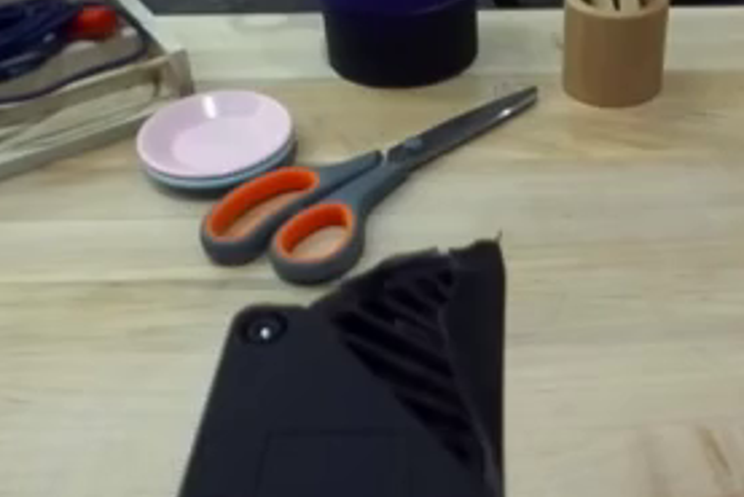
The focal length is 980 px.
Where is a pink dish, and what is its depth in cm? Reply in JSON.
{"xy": [218, 132], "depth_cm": 52.4}
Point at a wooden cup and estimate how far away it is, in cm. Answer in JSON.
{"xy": [611, 65], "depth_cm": 54.8}
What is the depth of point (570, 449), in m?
0.37
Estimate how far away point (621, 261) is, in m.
0.45
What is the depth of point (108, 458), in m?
0.37
